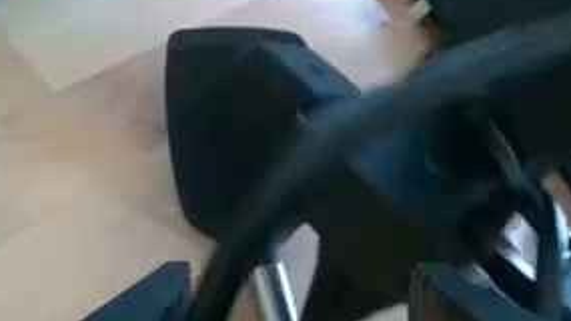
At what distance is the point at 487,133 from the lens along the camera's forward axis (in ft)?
0.617

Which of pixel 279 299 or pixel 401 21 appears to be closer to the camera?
pixel 279 299

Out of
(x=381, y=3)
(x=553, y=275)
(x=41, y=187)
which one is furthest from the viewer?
(x=381, y=3)

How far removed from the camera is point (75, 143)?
11.74 inches

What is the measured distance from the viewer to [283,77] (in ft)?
0.859

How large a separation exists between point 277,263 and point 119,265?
0.260 feet

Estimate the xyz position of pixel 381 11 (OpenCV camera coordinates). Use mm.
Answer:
(70, -111, 493)

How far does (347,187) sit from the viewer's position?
0.186 m

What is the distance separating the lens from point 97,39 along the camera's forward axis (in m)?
0.334

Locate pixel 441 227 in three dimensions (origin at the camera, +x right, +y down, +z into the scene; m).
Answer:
(0.041, 0.018, 0.175)

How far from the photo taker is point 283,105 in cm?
26.1

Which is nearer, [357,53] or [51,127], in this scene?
[51,127]

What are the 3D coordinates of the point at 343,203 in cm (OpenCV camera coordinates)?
(1.6, 1.3, 18.9)

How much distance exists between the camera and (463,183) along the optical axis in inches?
7.41

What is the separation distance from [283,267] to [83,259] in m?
0.100

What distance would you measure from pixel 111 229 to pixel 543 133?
0.190m

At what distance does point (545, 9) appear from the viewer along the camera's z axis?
143 mm

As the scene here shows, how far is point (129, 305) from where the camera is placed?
83mm

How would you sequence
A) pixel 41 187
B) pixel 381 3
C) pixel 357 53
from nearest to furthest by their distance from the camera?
pixel 41 187
pixel 357 53
pixel 381 3

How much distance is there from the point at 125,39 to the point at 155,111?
4.5 cm

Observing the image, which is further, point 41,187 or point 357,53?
point 357,53

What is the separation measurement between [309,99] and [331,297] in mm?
81

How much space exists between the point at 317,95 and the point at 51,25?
5.96 inches
